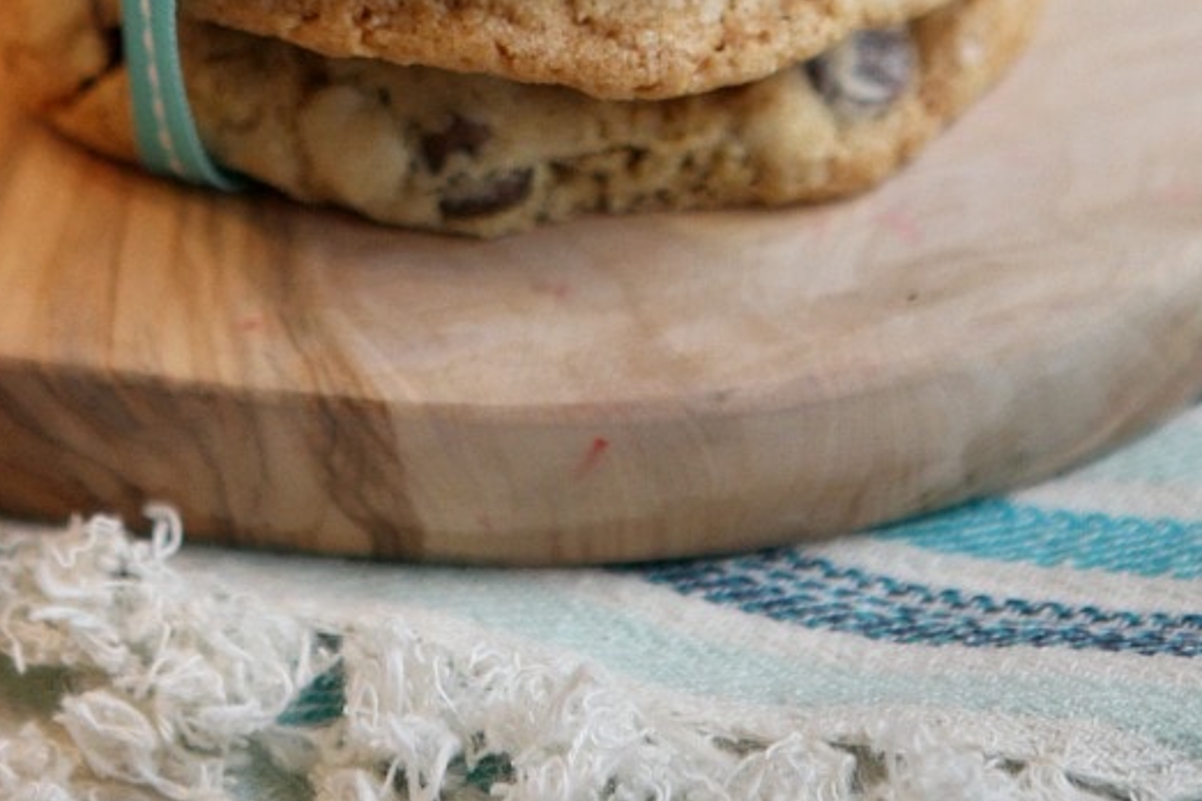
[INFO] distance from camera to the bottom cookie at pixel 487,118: 259 mm
